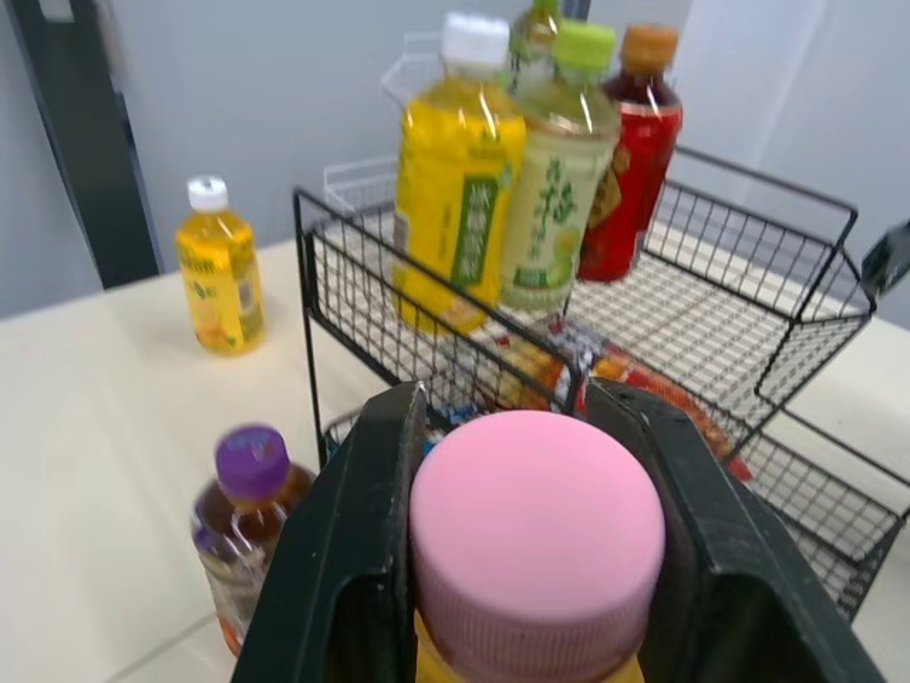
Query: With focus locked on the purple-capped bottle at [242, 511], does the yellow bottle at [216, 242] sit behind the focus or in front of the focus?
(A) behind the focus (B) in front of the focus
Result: (A)
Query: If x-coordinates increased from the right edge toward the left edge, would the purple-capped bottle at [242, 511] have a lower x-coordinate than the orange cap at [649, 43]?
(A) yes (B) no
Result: (B)
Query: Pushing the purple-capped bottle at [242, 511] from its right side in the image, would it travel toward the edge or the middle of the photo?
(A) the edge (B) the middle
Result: (A)
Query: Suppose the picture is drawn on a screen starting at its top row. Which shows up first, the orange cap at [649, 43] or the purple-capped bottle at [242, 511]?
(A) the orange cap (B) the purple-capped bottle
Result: (A)
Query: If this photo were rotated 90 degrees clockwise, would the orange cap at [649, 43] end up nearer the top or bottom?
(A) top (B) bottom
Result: (B)
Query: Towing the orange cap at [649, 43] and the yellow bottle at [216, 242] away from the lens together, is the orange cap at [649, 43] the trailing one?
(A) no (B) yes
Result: (B)
